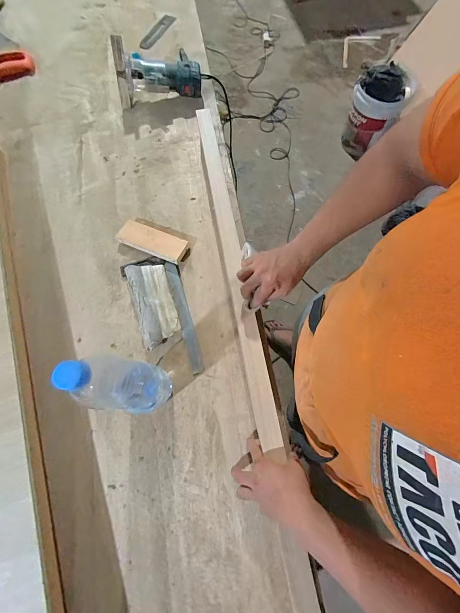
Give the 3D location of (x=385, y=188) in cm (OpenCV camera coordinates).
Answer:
(22.2, -16.8, 39.2)

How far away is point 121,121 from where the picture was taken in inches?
34.36

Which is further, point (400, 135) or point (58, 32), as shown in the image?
point (58, 32)

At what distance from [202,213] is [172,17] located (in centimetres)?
83.1

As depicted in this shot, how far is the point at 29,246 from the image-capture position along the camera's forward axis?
0.712 meters

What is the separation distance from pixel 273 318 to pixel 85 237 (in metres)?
0.952

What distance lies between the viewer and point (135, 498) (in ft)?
1.839

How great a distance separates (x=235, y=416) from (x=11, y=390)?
44.1 cm

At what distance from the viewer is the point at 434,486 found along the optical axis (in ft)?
0.580

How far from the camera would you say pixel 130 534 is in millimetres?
547

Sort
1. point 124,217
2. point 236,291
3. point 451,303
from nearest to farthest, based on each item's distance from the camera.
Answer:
1. point 451,303
2. point 236,291
3. point 124,217

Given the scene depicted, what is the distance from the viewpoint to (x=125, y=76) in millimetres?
822

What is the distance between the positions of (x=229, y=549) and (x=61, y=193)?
917 mm

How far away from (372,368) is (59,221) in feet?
2.678

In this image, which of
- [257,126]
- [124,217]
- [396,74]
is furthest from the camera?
[257,126]

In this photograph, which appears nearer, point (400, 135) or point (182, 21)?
point (400, 135)

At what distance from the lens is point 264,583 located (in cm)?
52.0

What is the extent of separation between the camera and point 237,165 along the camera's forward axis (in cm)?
180.3

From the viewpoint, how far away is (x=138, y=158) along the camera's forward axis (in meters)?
0.819

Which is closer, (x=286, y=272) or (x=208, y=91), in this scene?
(x=286, y=272)

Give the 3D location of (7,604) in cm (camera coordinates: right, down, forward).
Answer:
(-34.4, 46.0, 46.2)

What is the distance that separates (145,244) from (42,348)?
0.321 metres

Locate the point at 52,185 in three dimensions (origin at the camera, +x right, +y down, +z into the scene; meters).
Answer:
(-0.483, -0.333, 0.789)
